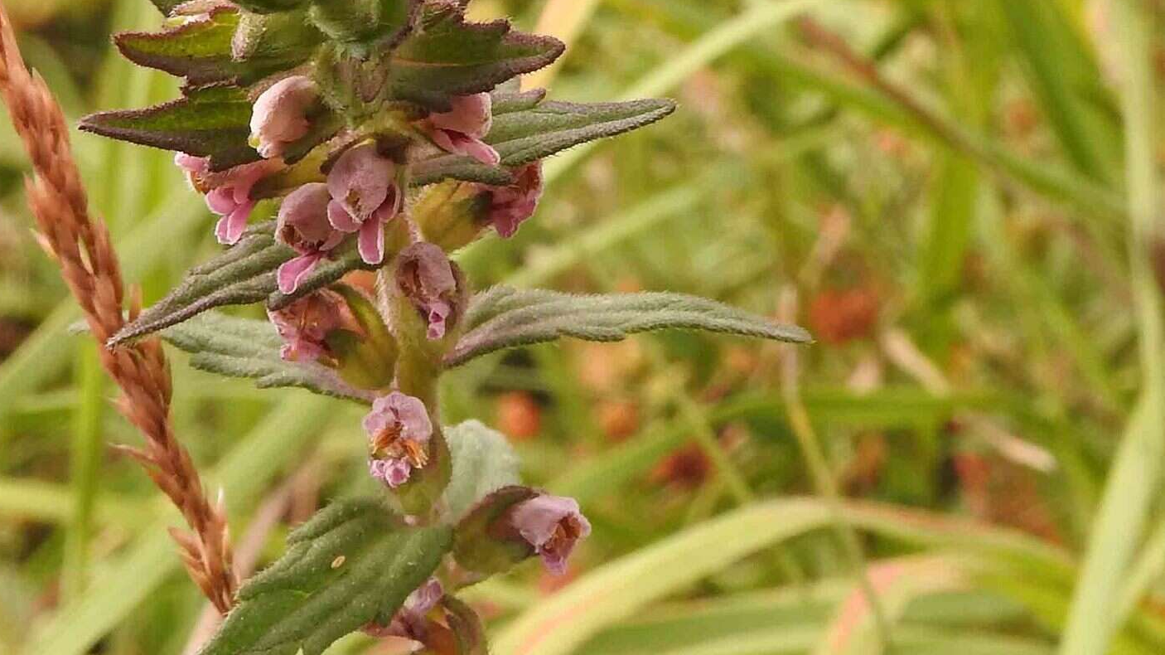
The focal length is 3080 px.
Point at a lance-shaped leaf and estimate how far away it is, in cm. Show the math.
Pixel: (597, 318)
Edges: (468, 318), (800, 329)
Apparent size = √((800 - 468)² + (329 - 318)²) = 332 px
True size ≈ 2.2 cm
Depth = focal length × true size / apparent size = 3080 × 2.2 / 332 = 20.4 cm
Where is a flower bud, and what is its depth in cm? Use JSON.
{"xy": [517, 531], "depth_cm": 21.7}
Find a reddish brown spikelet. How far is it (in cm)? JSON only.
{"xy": [79, 245], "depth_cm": 24.3}
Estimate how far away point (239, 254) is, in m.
0.207
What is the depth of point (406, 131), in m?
0.204
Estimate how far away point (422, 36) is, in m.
0.198
